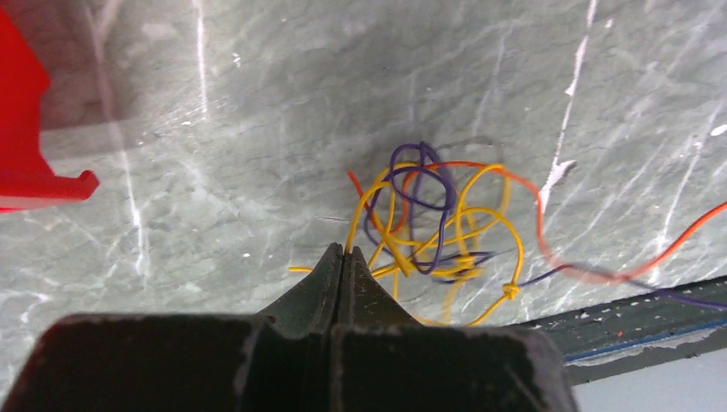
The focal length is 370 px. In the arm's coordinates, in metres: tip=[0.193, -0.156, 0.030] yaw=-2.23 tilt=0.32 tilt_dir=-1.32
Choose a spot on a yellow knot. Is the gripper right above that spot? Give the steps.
Yellow knot: pixel (511, 289)
Where the gripper would land: (338, 215)
Offset right in the picture ~ 0.105 m
Offset up in the picture ~ -0.073 m
Picture right, in the arm's axes = (cos(yaw), sin(yaw)) = (cos(-2.23), sin(-2.23)) = (-0.612, -0.790)
Picture up, in the arm's axes = (-sin(yaw), cos(yaw)) = (0.790, -0.612)
Move = offset right * picture right + offset up * picture up = 0.105 * (-0.612, -0.790) + (-0.073) * (0.790, -0.612) = (-0.122, -0.038) m
Target = tip + move = (0.193, -0.156) + (-0.122, -0.038) = (0.071, -0.194) m
Length of the move = sqrt((-0.122)**2 + (-0.038)**2) = 0.128 m
Lined up (within 0.02 m)? 0.128 >= 0.02, so no
